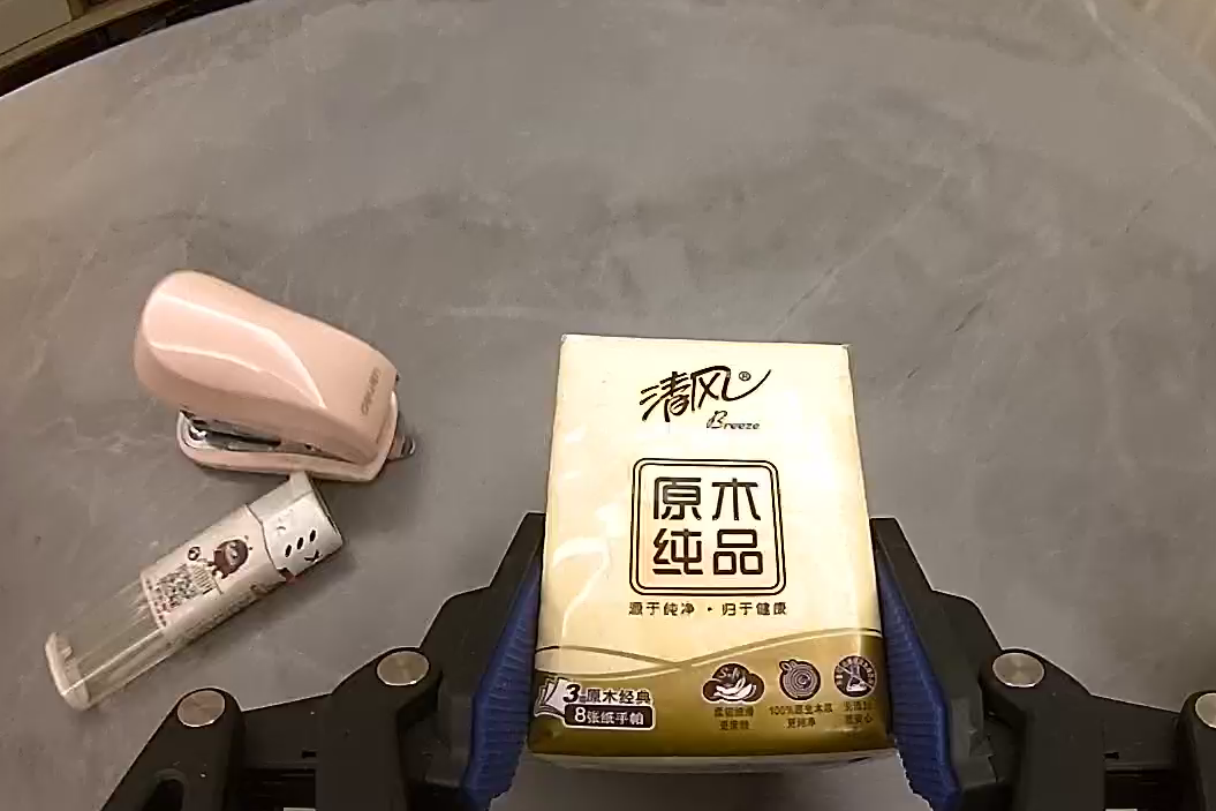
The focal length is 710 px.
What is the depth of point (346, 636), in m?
0.122
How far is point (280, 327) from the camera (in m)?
0.123
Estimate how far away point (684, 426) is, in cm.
11.6
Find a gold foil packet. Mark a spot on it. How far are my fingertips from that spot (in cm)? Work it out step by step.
Where the fingertips would meet: pixel (708, 533), depth ≈ 13.1 cm
Gold foil packet: pixel (707, 625), depth ≈ 9.5 cm
Forward = object depth − fingertip depth = 9.5 − 13.1 = -3.6 cm
Right of the fingertips ≈ 0.0 cm
Down from the fingertips ≈ 0.4 cm
Total distance = √(forward² + right² + down²) = √((-3.6)² + 0.0² + 0.4²) = 3.6 cm
